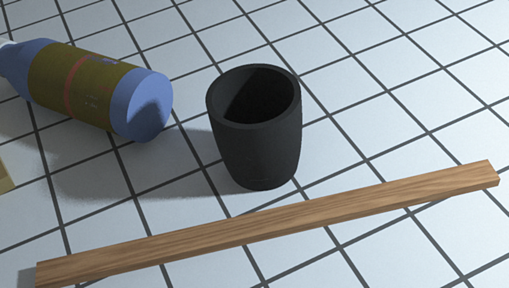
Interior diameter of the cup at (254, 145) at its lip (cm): 5
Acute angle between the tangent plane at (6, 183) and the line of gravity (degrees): 0
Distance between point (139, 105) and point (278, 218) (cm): 12
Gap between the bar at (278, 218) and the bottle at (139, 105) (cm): 8
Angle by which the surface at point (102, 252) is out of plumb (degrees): 90
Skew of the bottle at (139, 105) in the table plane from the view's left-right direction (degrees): 29
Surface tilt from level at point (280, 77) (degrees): 90
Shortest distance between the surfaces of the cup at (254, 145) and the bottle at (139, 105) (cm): 5
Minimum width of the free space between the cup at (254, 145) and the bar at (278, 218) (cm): 2
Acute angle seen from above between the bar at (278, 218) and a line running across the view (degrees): 11
